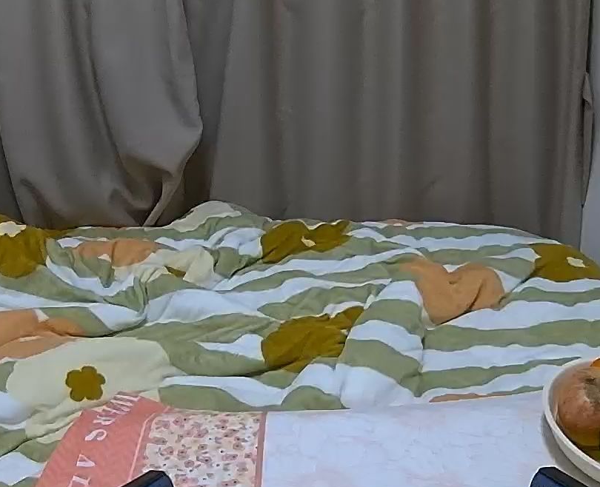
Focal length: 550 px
Of the spot at pixel (126, 41) and the spot at pixel (341, 189), the one nearer the lens is the spot at pixel (126, 41).
Measured in 3D, the distance from the spot at pixel (338, 129) to the spot at pixel (212, 262) is 0.55 meters.
Between the spot at pixel (338, 129) and the spot at pixel (212, 262), the one that lies farther from the camera is the spot at pixel (338, 129).
Measured from the camera, the spot at pixel (395, 385) is 0.80 meters away.
In camera coordinates, the spot at pixel (384, 44) has a depth of 1.43 meters.
